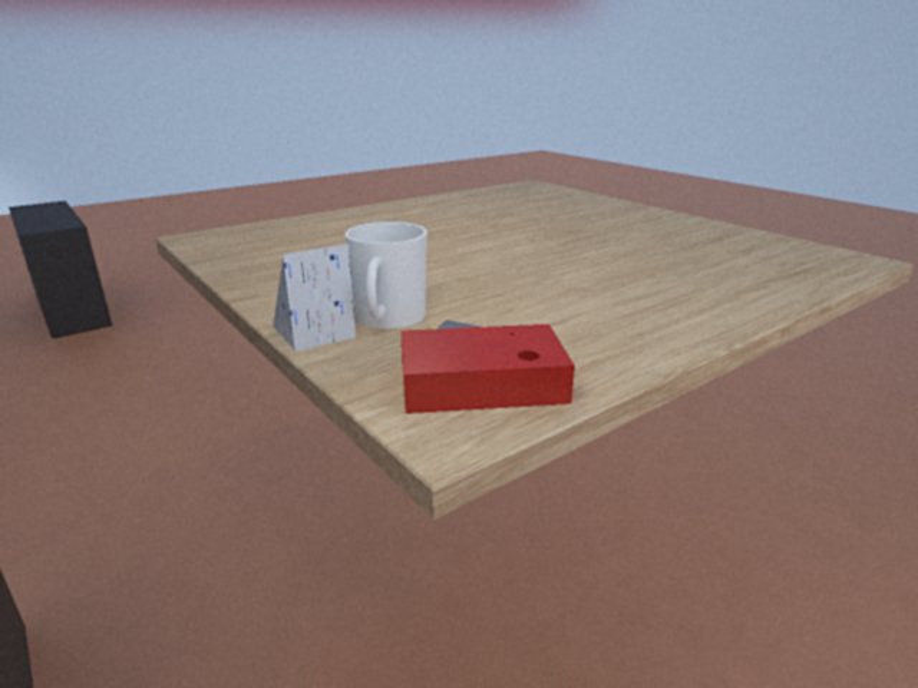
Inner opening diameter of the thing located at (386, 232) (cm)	8.5
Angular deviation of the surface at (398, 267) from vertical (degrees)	2
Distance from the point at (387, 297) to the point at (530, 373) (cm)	21.9
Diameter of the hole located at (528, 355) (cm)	2.1
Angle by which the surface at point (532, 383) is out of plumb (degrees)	0
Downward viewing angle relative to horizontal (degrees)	26
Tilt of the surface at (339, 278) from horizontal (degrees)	90
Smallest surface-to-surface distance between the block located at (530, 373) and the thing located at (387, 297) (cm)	6.1
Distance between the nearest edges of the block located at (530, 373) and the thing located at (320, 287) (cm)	9.0
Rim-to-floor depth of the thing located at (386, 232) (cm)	9.7
